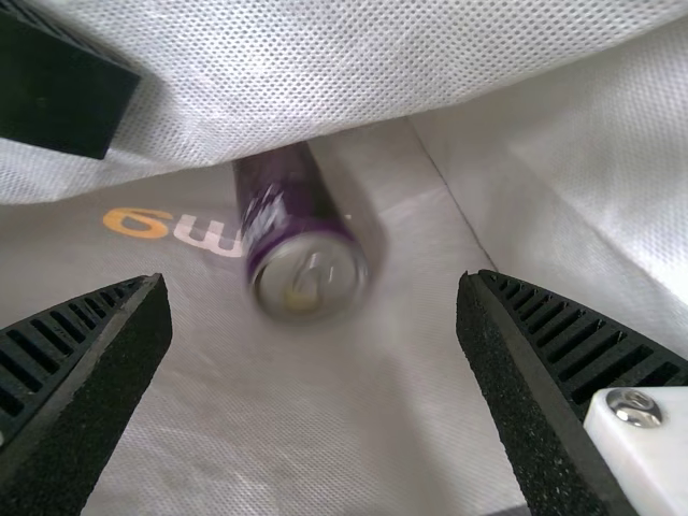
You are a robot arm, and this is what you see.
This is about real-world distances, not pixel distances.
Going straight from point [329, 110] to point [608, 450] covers 3.3 inches.
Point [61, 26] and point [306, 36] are 2.1 inches apart.
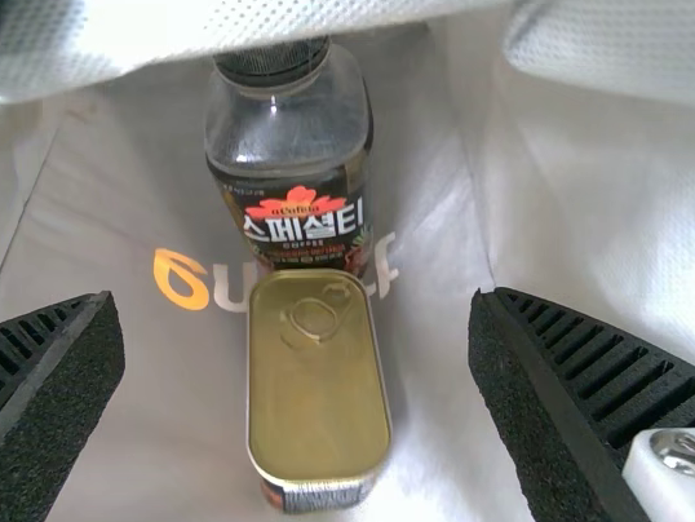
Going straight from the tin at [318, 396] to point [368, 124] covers 4.3 inches.
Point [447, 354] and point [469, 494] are 2.7 inches apart.
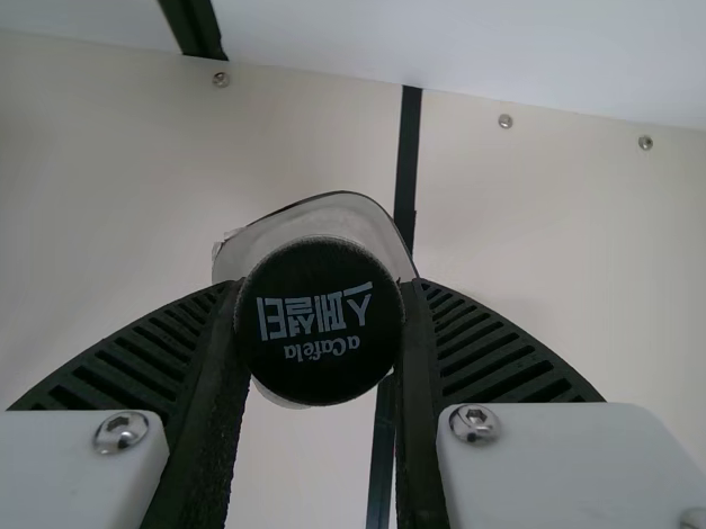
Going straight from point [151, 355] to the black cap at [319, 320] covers 1.3 inches.
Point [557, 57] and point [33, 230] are 17.2 inches apart.
